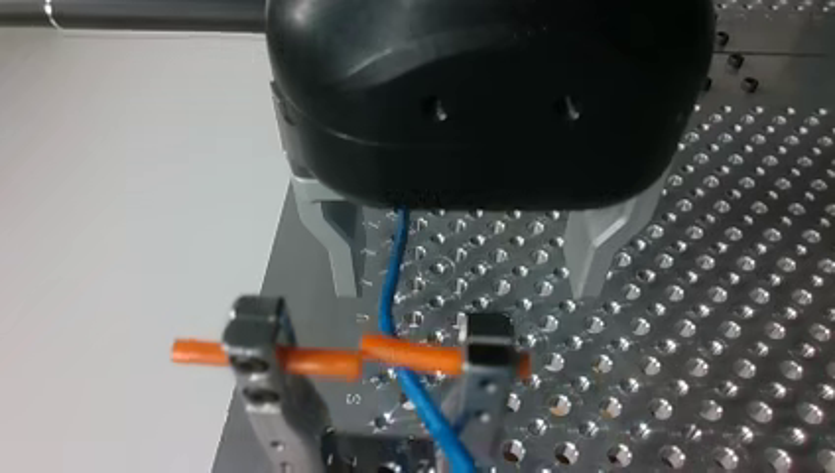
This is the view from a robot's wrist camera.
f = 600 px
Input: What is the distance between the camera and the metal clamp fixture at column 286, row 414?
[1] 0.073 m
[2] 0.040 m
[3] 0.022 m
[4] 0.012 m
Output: [1]
